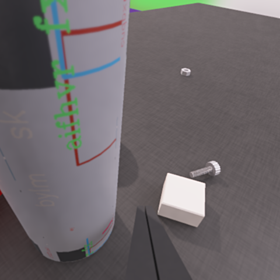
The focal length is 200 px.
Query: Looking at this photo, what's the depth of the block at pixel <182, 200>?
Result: about 13.2 centimetres
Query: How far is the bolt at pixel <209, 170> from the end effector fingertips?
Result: about 8.1 centimetres
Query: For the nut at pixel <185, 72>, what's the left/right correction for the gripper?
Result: 8.3 centimetres right
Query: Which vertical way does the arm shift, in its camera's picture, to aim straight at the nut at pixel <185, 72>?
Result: up
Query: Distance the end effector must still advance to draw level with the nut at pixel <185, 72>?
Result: about 23.1 centimetres
